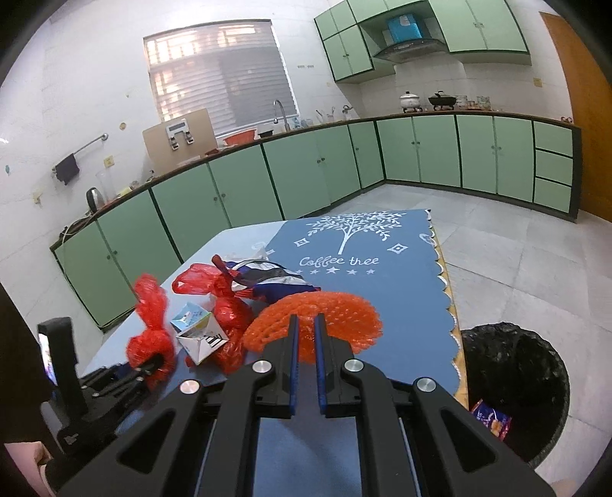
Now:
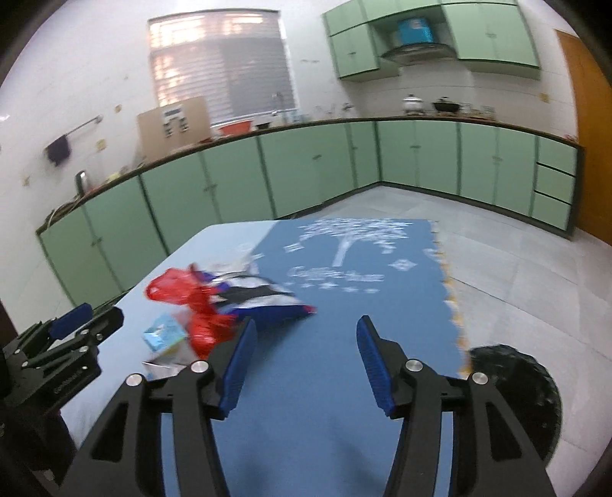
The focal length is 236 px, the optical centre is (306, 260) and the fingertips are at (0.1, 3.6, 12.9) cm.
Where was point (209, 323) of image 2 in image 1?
[231, 303]
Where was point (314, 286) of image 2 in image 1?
[320, 272]
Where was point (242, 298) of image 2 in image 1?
[258, 279]
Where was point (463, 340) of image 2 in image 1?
[453, 307]
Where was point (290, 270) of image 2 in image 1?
[299, 261]
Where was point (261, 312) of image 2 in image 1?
[273, 288]
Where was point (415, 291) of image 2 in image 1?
[409, 270]
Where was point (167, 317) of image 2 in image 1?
[193, 305]
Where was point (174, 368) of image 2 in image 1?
[204, 340]
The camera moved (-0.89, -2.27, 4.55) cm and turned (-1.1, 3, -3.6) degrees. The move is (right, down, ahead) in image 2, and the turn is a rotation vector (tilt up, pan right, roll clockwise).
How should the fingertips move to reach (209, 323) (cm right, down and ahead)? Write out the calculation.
Match in image 1: (231, 303)
Lens distortion: too large to triangulate
Estimated depth ≈ 21.7 cm
Right of the camera ≈ -9.7 cm
Down from the camera ≈ 6.4 cm
Offset = (right, down, depth) - fingertips = (-9.7, 6.4, 21.7) - (0.1, 3.6, 12.9) = (-9.8, 2.8, 8.8) cm
Would closing now pinch that exact spot? no
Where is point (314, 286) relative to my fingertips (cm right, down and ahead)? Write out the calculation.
Match in image 1: (320, 272)
Lens distortion: small
Corrected for the turn = (320, 272) rotated by (1.1, -3, 3.6) degrees = (307, 268)
Parallax in y = 268 - 286 = -18 px
Pixels from centre = 268 - 260 = 8 px
Depth = (focal length * move down - pixels from centre * move ahead) / parallax = (236 * (-2.27) - 8 * 4.55) / (-18) = (-535.72 - 36.4) / (-18) = -572.12 / (-18) = 31.8 cm
Right of the camera = (x - centre x) * depth / focal length = (314 - 306) * 31.8 / 236 = 1.1 cm
Down from the camera = (y - centre y) * depth / focal length = (286 - 260) * 31.8 / 236 = 3.5 cm
Offset = (right, down, depth) - fingertips = (1.1, 3.5, 31.8) - (0.1, 3.6, 12.9) = (1.0, -0.1, 18.9) cm
Would closing now pinch that exact spot? no
